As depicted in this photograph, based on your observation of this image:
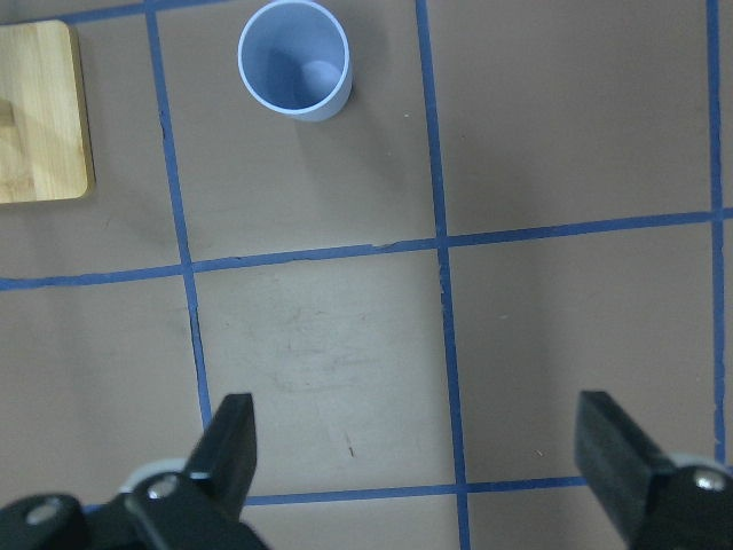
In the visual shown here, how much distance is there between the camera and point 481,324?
0.479 meters

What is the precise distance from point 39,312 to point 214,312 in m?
0.169

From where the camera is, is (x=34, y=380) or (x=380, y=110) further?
(x=34, y=380)

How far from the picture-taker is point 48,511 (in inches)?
3.69

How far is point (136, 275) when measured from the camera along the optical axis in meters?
0.493

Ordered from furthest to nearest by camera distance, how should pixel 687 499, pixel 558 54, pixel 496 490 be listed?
pixel 496 490 > pixel 558 54 > pixel 687 499

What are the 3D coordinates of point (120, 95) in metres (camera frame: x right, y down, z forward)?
(-0.227, -0.162, 0.479)

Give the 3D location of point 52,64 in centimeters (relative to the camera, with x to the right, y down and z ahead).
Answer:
(-28.4, -18.6, 46.9)

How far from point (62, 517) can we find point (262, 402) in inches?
16.28

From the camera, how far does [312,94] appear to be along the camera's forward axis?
0.474 metres

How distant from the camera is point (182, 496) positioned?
0.315 feet

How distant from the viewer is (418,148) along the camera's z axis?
0.470m

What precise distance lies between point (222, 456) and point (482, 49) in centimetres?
43.9

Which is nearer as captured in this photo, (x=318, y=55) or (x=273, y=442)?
(x=318, y=55)

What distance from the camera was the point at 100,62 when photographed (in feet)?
1.566

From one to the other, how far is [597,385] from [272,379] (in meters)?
0.297

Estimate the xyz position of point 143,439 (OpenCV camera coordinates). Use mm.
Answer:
(-217, 158, 505)

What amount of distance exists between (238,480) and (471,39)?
0.439 meters

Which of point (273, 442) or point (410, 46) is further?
point (273, 442)

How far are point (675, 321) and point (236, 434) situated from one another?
18.12 inches

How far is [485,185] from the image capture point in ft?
1.541

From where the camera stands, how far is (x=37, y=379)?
505 millimetres

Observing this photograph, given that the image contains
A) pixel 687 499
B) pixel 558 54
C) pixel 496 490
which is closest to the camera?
pixel 687 499
